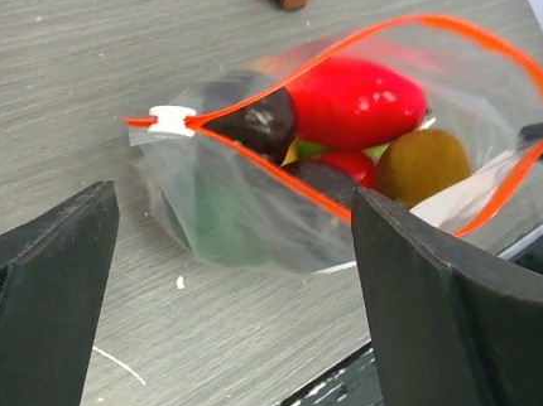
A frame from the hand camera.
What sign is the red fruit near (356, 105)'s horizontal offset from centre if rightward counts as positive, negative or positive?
positive

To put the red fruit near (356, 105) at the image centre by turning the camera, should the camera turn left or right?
right

